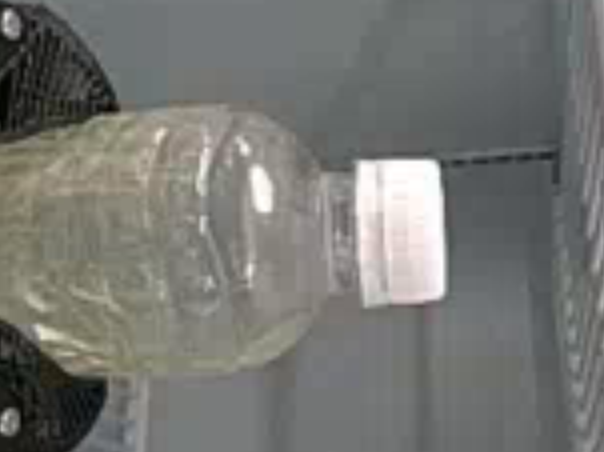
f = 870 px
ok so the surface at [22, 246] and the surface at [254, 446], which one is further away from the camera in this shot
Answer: The surface at [254, 446].
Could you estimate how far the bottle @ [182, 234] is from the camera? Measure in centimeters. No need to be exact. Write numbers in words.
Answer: Fourteen centimetres.
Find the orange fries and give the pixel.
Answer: Orange fries not found.
